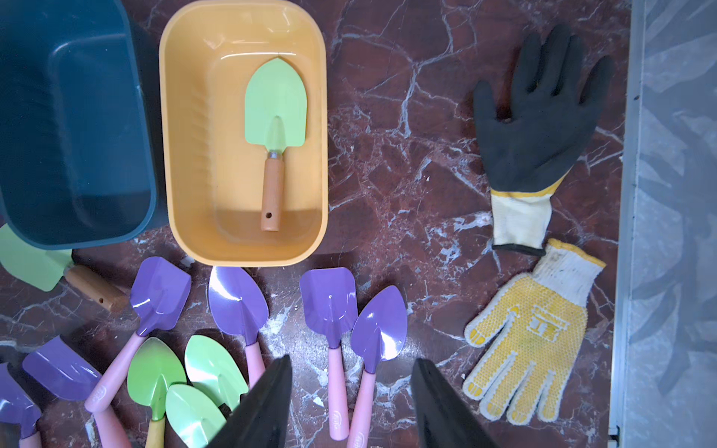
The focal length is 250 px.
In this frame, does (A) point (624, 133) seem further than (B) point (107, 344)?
No

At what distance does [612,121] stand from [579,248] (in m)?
0.153

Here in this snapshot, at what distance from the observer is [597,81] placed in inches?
10.98

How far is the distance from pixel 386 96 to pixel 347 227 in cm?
16.2

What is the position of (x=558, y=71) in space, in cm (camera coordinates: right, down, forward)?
(24.1, -16.6, 29.1)

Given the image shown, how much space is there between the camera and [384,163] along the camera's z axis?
12.62 inches

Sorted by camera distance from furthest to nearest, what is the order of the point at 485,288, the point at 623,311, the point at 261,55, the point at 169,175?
the point at 623,311 → the point at 485,288 → the point at 261,55 → the point at 169,175

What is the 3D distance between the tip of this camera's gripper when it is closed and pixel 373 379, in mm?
273

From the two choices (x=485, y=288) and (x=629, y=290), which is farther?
(x=629, y=290)

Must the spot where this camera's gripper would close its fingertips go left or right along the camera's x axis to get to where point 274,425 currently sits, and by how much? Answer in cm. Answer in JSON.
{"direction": "left", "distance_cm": 2.4}

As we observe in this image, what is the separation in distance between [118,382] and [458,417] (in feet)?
1.441

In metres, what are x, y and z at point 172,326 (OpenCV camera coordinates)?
(-0.228, 0.121, 0.323)

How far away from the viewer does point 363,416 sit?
1.048 ft

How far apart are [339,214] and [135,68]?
24.9 cm

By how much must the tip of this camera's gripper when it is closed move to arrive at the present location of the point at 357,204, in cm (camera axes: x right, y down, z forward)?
(0.9, -7.6, 23.0)

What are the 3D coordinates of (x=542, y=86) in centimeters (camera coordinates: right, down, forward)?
(22.3, -15.0, 29.1)

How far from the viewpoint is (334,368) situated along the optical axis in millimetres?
323

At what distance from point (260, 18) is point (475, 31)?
0.826 feet

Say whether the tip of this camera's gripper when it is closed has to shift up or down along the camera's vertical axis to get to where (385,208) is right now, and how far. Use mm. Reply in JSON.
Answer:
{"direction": "up", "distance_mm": 71}

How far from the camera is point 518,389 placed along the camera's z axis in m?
0.337

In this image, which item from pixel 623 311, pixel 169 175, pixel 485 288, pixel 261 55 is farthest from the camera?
pixel 623 311

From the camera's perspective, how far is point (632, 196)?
1.209ft

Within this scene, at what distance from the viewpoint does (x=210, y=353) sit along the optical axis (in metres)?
0.334

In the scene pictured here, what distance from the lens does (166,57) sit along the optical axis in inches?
9.75

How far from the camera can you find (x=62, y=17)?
0.899 feet

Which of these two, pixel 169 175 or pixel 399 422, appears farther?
pixel 399 422

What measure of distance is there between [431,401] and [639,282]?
0.497 meters
